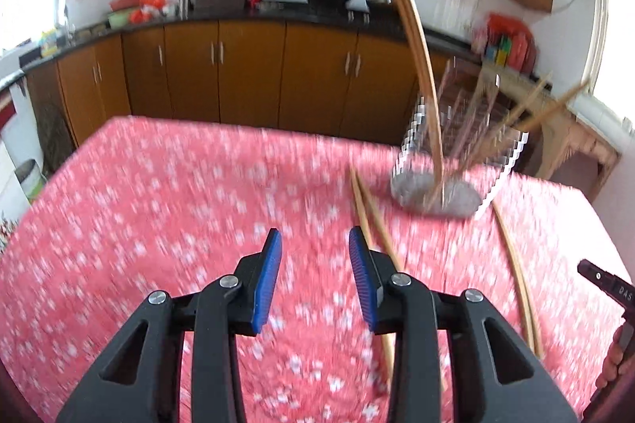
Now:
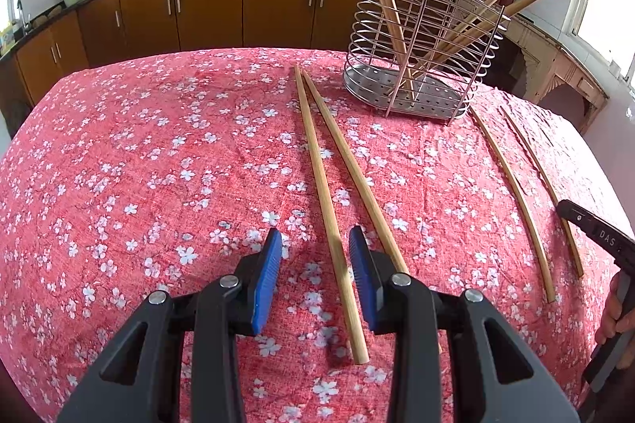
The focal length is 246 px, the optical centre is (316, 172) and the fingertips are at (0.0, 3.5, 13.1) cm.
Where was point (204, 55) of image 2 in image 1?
[268, 139]
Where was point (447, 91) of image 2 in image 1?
[470, 190]
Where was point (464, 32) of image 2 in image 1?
[492, 146]
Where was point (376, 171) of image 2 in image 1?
[411, 264]
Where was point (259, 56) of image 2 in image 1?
[317, 149]
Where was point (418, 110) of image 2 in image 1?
[445, 211]
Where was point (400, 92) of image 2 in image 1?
[433, 196]
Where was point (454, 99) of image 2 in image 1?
[475, 200]
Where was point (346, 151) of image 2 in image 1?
[392, 249]
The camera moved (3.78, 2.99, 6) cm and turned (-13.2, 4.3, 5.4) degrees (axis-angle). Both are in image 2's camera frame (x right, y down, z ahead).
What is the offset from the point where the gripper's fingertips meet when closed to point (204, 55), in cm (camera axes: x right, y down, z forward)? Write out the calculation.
Same point in image 1: (268, 139)
Lens distortion: too large to triangulate
Depth: about 26.0 cm
Right of the camera: about -14.1 cm
Down from the camera: about -14.7 cm
From the fingertips = (right, down, depth) - fingertips = (-14.1, -14.7, 26.0) - (0.0, 3.5, 13.1) = (-14.1, -18.2, 12.9) cm
Would closing now pinch that exact spot? no
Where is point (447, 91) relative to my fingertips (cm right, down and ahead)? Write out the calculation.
Same point in image 1: (470, 190)
Lens distortion: too large to triangulate
Depth: about 24.8 cm
Right of the camera: about 15.3 cm
Down from the camera: about -9.5 cm
From the fingertips = (right, down, depth) - fingertips = (15.3, -9.5, 24.8) - (0.0, 3.5, 13.1) = (15.3, -13.0, 11.7) cm
Would closing now pinch that exact spot? no
